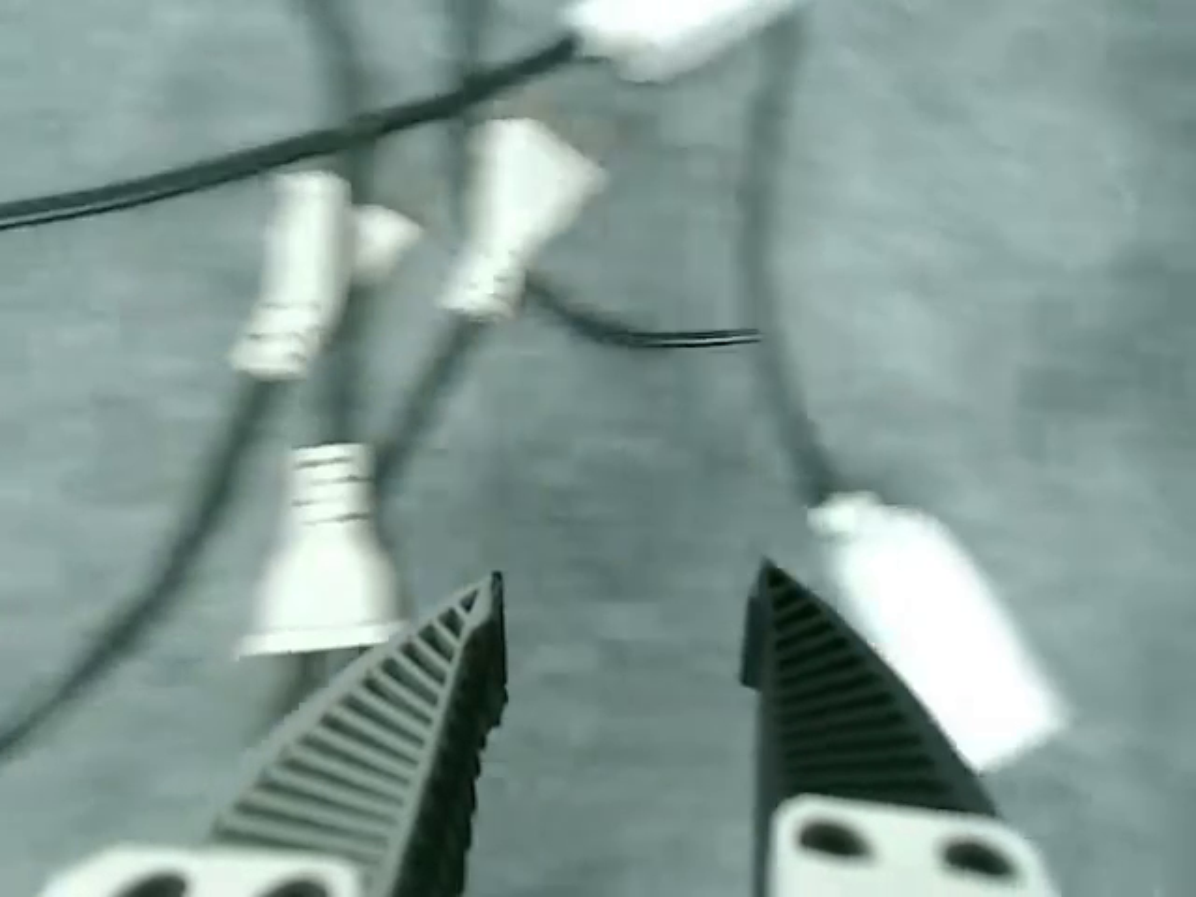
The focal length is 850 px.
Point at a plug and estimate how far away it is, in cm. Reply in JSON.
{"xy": [329, 593], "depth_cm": 14.5}
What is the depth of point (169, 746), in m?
0.139
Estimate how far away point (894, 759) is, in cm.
8.3
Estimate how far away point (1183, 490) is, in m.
0.175
